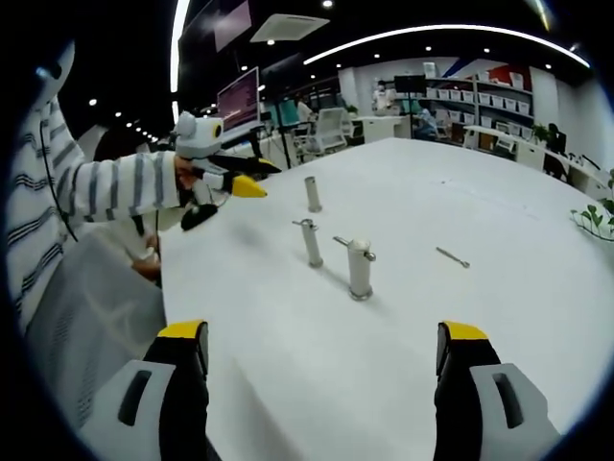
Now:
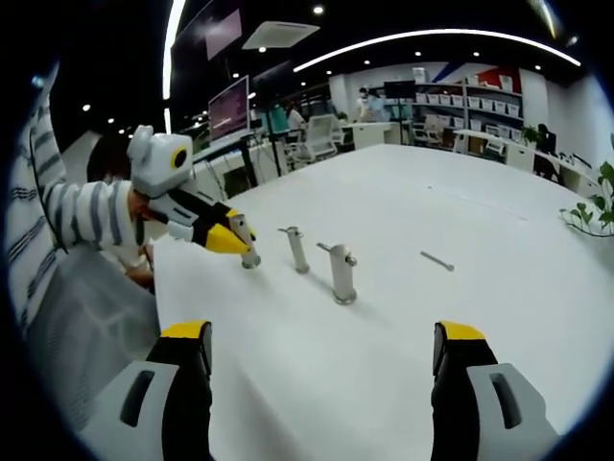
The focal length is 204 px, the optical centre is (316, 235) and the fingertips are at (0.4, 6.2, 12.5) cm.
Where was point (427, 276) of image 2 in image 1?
[442, 273]
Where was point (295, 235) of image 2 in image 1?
[309, 228]
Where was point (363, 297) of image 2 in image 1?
[378, 293]
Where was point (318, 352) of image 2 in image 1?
[330, 350]
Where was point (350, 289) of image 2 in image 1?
[367, 285]
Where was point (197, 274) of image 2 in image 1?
[207, 266]
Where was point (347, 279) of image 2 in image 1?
[365, 275]
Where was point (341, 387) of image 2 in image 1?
[352, 386]
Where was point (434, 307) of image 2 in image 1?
[447, 304]
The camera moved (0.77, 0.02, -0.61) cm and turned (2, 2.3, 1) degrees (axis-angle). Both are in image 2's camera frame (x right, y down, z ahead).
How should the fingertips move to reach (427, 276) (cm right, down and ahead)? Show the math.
Match in image 1: (442, 273)
Lens distortion: too large to triangulate
Depth by eye ≈ 21.5 cm
Right of the camera ≈ 13.3 cm
Down from the camera ≈ 4.9 cm
Offset = (right, down, depth) − fingertips = (13.3, 4.9, 21.5) − (0.4, 6.2, 12.5) = (12.9, -1.3, 9.0) cm
Between the fingers? no
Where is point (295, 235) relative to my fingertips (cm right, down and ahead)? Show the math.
Match in image 1: (309, 228)
Lens distortion: small
Without the rotation = (309, 228) rotated by (-2, -2.3, -1) degrees = (301, 235)
Parallax in x = 301 − 295 = 6 px, too small to triangulate
Depth by eye ≈ 23.1 cm
Right of the camera = (x − centre x) × depth / focal length = (295 − 316) × 23.1 / 204 = -2.4 cm
Down from the camera = (y − centre y) × depth / focal length = (235 − 235) × 23.1 / 204 = 0.0 cm
Offset = (right, down, depth) − fingertips = (-2.4, 0.0, 23.1) − (0.4, 6.2, 12.5) = (-2.8, -6.2, 10.6) cm
Between the fingers? no
